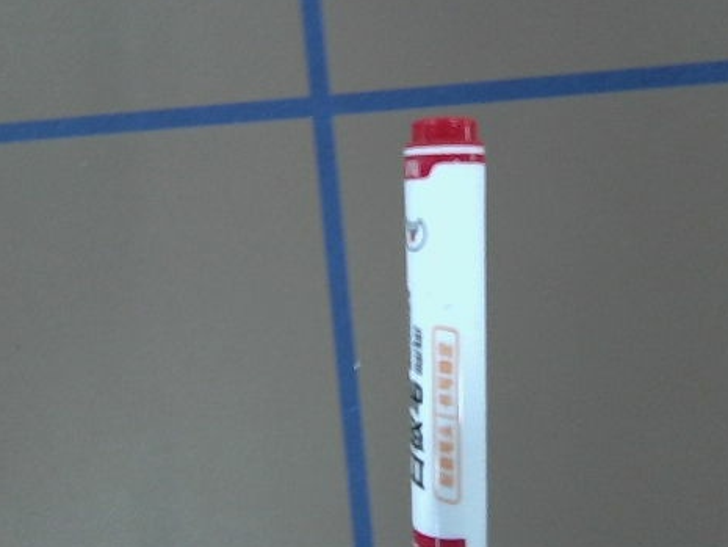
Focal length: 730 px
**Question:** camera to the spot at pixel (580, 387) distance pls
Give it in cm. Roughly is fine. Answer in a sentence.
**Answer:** Its depth is about 34cm.

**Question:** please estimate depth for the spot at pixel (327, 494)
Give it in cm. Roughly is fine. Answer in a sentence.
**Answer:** It's about 37cm away.

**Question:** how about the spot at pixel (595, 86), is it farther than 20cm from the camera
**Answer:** yes

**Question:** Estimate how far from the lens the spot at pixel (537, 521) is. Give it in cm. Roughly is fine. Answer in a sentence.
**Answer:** That's 35cm.

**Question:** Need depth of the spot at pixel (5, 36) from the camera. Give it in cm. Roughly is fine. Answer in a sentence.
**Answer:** It's about 37cm away.

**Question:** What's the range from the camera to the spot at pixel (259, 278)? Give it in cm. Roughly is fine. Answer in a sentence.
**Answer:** It's about 36cm away.

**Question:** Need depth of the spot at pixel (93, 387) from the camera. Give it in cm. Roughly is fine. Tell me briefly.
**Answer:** Depth: 38cm.

